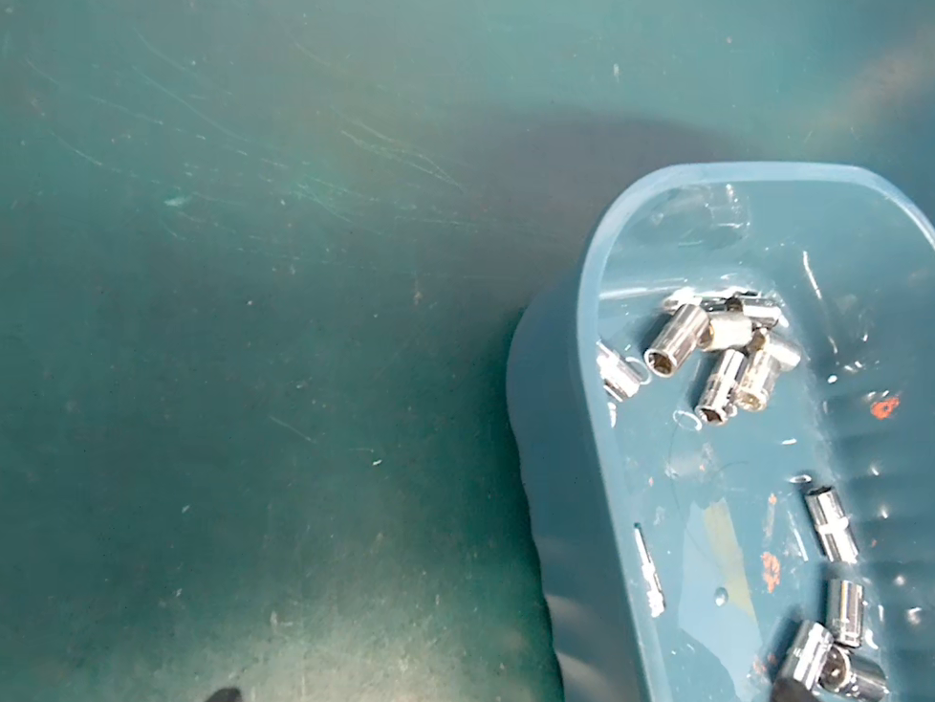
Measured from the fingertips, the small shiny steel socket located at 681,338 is 14.2 centimetres away.
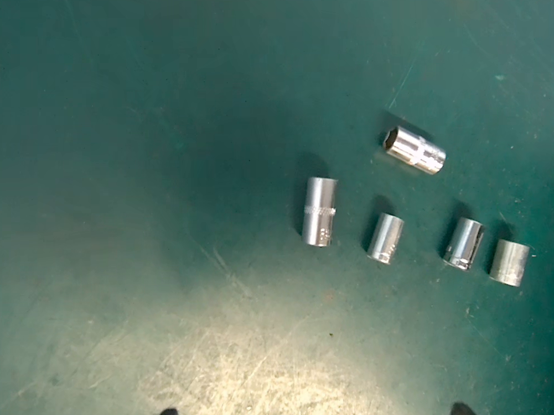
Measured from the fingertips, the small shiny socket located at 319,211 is 6.4 centimetres away.
